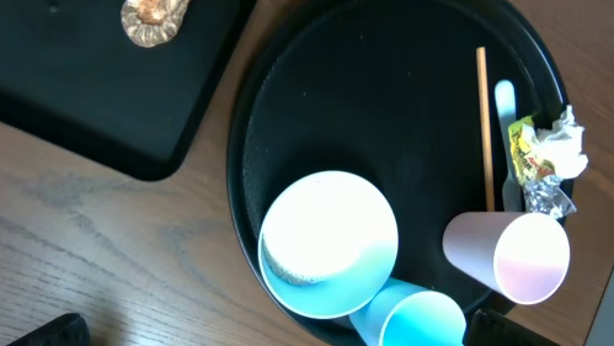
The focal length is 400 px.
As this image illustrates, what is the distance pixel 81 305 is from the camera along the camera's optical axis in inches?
12.11

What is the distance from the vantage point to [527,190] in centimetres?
40.3

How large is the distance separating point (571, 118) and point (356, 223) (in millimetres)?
246

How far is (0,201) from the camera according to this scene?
287 mm

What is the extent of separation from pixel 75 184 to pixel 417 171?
304 millimetres

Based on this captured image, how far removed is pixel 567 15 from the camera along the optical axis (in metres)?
0.450

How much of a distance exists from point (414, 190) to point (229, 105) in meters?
0.193

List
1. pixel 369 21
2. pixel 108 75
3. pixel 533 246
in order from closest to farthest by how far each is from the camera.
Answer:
pixel 108 75 → pixel 533 246 → pixel 369 21

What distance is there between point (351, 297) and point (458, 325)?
8.6 centimetres

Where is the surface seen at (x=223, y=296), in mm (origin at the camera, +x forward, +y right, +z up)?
(345, -74, -109)

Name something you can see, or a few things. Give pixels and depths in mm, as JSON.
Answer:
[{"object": "shallow black tray", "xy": [31, 92], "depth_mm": 290}]

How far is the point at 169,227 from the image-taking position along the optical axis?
1.075 feet

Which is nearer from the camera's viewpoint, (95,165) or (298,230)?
(95,165)

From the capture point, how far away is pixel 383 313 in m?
0.308

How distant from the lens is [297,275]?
1.160 feet

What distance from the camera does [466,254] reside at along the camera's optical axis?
1.199 feet

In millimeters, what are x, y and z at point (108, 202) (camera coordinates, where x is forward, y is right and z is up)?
(312, -161, -24)
